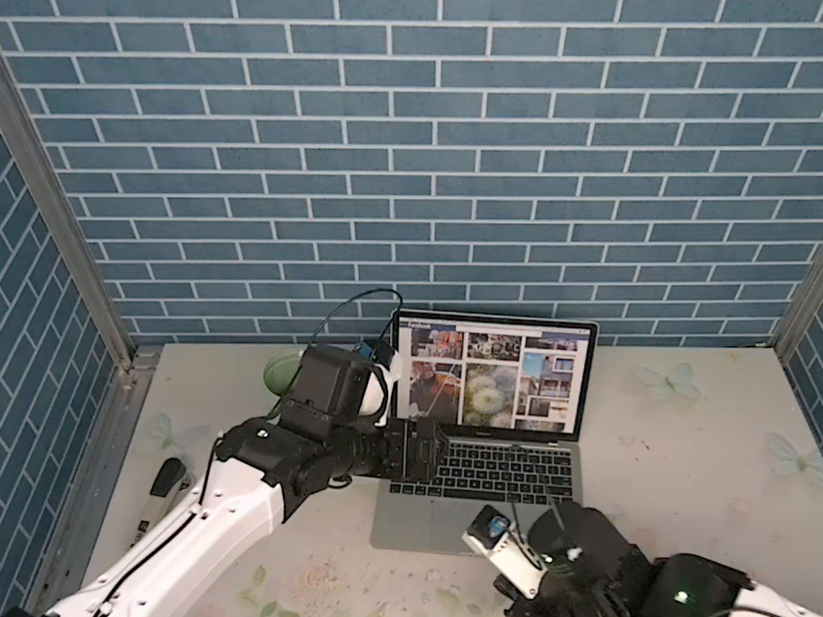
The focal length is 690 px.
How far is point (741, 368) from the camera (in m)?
1.234
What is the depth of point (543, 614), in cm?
66.9
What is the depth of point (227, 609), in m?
0.917
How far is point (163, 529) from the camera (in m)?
0.502
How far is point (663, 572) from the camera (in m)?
0.564
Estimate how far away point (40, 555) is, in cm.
101.7
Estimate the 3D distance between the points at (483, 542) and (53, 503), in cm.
71.9
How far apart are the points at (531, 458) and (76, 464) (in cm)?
73.5
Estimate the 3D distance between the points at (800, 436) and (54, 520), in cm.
119.4
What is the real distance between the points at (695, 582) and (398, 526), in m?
0.528
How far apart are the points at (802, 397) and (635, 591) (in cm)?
83.1
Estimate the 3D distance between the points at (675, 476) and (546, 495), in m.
0.208
